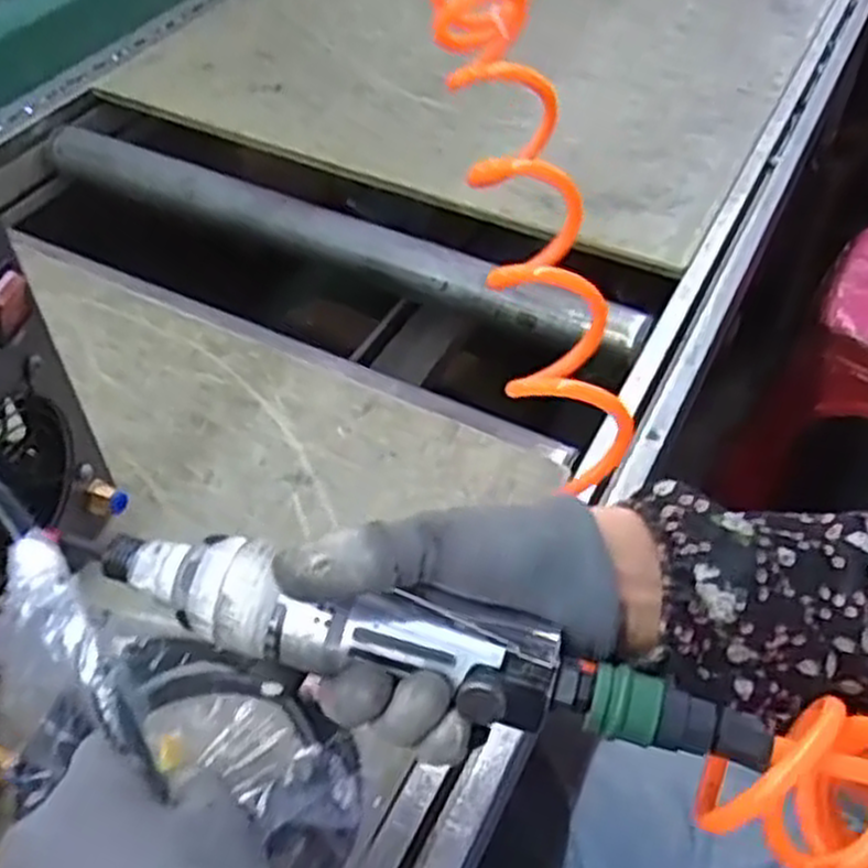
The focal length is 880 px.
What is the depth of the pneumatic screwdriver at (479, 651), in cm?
31.8
